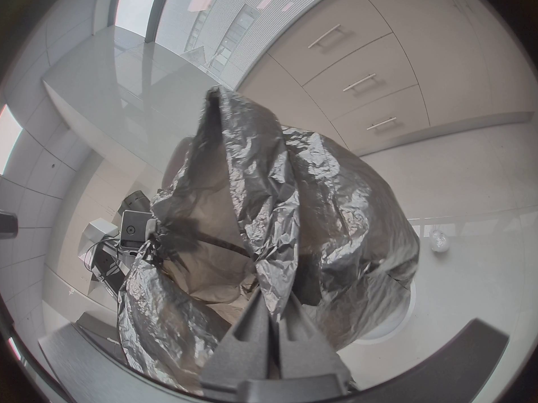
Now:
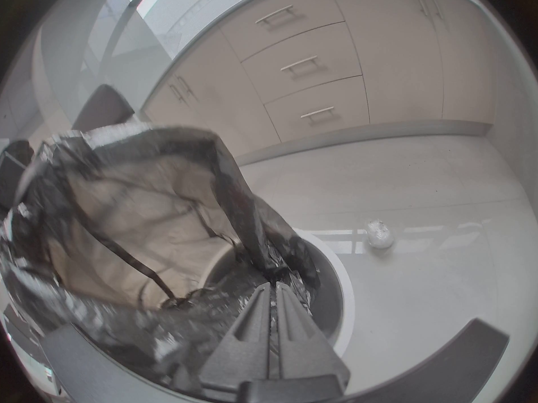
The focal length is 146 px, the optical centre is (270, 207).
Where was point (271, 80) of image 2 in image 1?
[334, 99]
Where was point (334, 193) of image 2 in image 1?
[404, 201]
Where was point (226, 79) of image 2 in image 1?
[291, 103]
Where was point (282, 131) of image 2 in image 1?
[349, 141]
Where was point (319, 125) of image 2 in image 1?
[384, 133]
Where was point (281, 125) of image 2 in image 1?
[349, 136]
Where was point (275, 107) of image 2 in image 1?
[341, 122]
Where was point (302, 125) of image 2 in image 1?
[368, 135]
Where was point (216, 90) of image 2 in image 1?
[282, 114]
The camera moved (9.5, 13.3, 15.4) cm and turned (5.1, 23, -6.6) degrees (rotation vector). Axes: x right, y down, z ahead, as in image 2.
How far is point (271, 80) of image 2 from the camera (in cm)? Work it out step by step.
Same point in image 1: (334, 99)
Lens distortion: too large to triangulate
Depth by eye ≈ 50.2 cm
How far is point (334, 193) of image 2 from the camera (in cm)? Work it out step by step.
Same point in image 1: (404, 201)
Lens distortion: too large to triangulate
Depth by eye ≈ 53.2 cm
